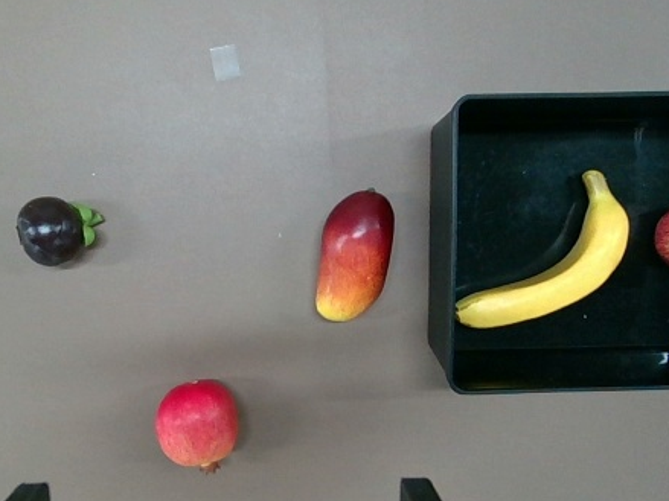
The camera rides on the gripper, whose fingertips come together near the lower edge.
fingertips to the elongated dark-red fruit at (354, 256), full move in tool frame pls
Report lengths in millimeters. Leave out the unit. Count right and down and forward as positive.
86, -43, 357
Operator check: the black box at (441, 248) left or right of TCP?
right
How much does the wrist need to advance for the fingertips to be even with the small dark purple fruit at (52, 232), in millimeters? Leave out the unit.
361
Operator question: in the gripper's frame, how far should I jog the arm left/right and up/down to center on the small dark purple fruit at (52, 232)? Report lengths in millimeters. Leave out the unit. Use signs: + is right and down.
-179, -64
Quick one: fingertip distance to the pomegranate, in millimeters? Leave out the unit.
376
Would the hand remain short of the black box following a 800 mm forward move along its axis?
No.
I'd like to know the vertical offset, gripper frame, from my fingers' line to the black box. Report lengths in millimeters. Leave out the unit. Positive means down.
-49
